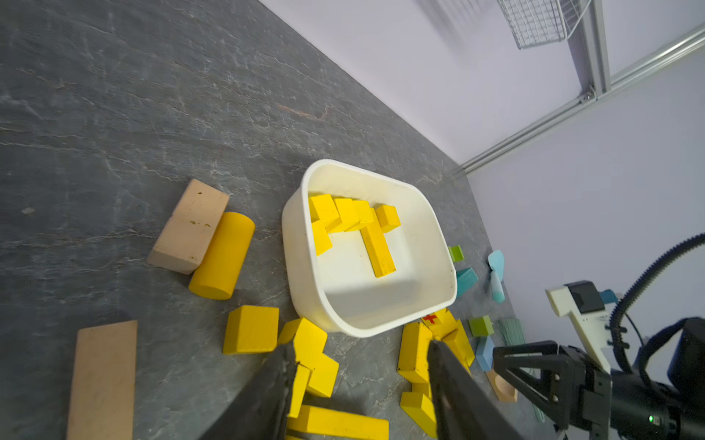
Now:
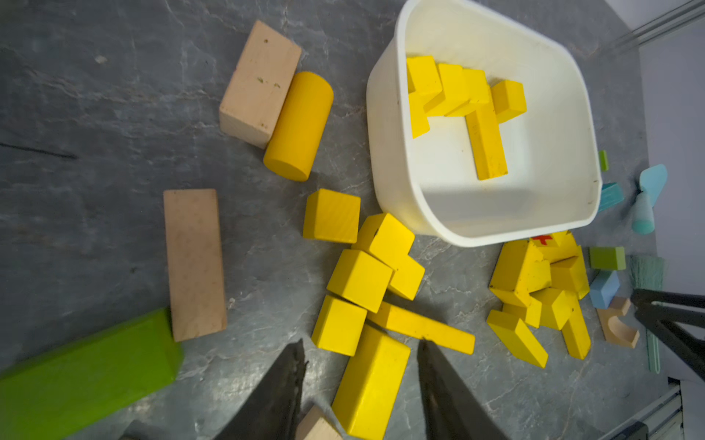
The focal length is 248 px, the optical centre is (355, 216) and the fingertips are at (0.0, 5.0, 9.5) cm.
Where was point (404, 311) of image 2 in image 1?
[323, 410]
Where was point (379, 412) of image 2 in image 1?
out of view
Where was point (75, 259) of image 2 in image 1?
out of view
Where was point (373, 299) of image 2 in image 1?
[293, 404]
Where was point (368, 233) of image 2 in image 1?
[286, 338]
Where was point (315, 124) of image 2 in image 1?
[239, 252]
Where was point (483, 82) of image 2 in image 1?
[368, 208]
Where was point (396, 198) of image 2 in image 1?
[308, 305]
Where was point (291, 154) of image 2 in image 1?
[217, 278]
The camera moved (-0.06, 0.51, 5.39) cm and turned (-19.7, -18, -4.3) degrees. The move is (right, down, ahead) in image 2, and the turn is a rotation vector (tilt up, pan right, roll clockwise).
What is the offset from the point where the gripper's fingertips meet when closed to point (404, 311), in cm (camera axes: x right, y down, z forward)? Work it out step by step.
In image 1: (323, 410)
Lens distortion: small, but non-square pixels can throw off triangulation
Depth by eye ≈ 17.5 cm
Right of the camera ≈ 3.5 cm
Down from the camera ≈ 6.3 cm
Offset = (right, down, depth) − fingertips = (3.5, 6.3, 17.5) − (0.0, 5.0, 9.5) = (3.5, 1.3, 8.0) cm
Would closing now pinch that exact spot? no
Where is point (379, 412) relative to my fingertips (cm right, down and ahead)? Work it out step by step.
In image 1: out of view, so can't triangulate
Depth by eye ≈ 16.1 cm
Right of the camera ≈ 1.6 cm
Down from the camera ≈ 12.0 cm
Offset = (right, down, depth) − fingertips = (1.6, 12.0, 16.1) − (0.0, 5.0, 9.5) = (1.6, 7.0, 6.6) cm
Would closing now pinch that exact spot? no
